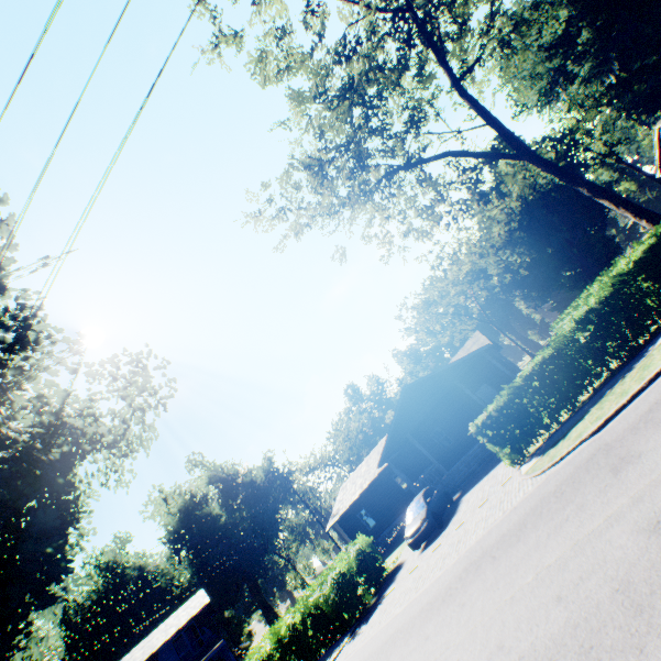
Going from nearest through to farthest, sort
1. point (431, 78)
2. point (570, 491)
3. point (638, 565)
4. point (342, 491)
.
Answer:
point (638, 565)
point (570, 491)
point (431, 78)
point (342, 491)

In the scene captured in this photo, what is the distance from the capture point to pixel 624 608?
4180 millimetres

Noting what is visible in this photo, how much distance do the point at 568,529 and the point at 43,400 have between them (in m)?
12.3

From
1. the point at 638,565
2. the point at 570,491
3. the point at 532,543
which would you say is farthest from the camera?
the point at 570,491

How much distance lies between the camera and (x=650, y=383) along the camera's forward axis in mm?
9099

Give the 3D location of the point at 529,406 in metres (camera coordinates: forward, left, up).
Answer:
(13.51, -7.64, -2.90)

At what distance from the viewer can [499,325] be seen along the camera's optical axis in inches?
3140

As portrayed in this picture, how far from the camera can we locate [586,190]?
1571cm

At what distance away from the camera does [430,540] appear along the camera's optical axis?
17.1m

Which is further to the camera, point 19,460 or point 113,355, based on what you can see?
point 113,355

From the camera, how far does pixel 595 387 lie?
44.2ft

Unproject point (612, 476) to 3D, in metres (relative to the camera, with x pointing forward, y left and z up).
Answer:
(6.92, -5.53, -2.87)

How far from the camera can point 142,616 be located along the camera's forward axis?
2305 inches

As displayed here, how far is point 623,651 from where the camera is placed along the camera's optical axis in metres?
3.76

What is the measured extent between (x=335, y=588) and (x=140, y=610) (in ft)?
218

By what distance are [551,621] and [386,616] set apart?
32.2 feet

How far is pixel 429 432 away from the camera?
28.5 m

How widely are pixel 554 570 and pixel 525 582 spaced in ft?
2.59

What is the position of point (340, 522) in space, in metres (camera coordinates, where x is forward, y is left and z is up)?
(31.78, -0.93, -17.38)

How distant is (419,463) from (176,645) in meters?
32.1

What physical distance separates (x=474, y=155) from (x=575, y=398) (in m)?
12.7

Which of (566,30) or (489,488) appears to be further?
(566,30)

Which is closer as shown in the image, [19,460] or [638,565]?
[638,565]
